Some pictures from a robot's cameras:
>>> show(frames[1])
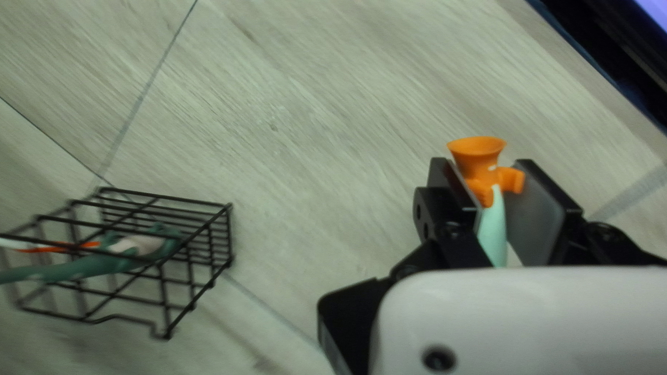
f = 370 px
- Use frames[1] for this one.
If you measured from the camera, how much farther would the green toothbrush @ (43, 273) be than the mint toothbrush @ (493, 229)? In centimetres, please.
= 6.1
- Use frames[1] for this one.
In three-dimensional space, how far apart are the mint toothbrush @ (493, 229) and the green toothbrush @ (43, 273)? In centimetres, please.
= 23.5
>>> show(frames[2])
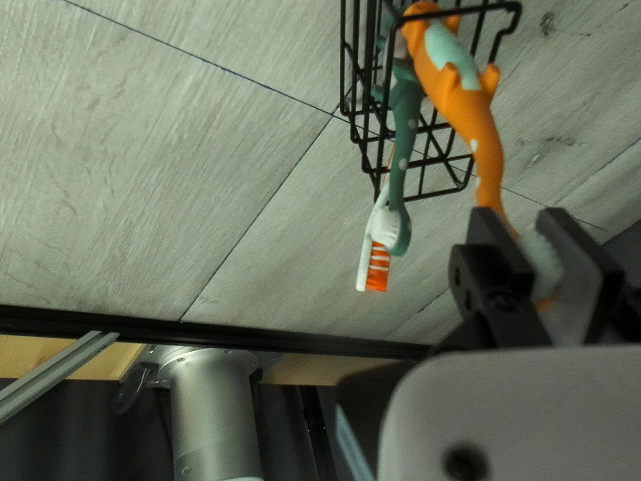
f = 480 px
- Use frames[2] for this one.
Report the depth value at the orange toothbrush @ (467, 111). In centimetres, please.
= 17.0
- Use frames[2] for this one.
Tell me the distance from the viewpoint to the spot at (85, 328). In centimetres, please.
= 47.7
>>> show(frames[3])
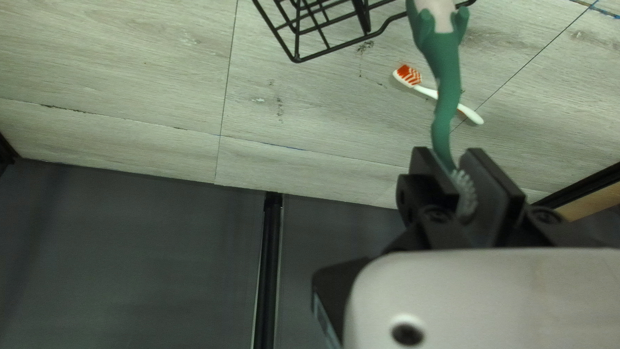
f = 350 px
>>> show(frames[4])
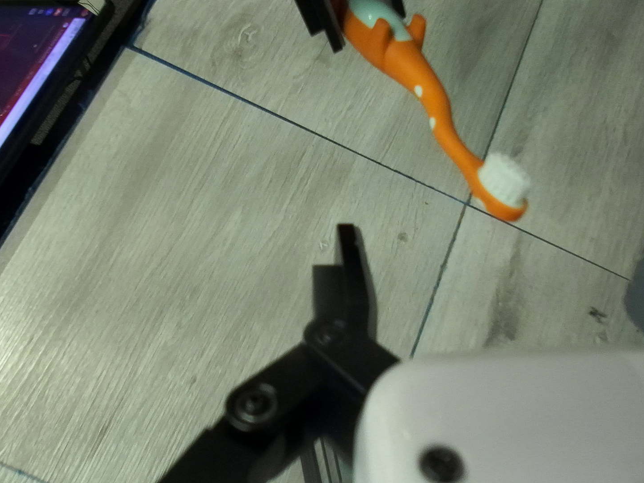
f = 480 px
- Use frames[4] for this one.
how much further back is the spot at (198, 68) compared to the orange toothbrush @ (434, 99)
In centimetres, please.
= 19.4
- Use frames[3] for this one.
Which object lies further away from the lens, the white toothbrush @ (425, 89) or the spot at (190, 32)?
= white toothbrush @ (425, 89)
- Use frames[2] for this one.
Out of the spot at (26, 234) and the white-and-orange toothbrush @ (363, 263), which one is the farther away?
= spot at (26, 234)
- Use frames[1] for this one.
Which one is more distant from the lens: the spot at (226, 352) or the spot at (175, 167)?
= spot at (226, 352)
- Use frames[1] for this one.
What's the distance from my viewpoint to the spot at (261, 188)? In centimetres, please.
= 29.8
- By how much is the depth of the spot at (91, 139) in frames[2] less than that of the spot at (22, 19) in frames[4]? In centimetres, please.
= 7.2
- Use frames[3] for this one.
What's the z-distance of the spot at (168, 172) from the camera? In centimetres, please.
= 59.6
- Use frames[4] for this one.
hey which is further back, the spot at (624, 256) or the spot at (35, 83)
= spot at (624, 256)
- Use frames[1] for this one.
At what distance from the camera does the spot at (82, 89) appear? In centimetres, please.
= 29.6
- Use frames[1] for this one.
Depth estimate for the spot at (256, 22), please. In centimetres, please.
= 25.1
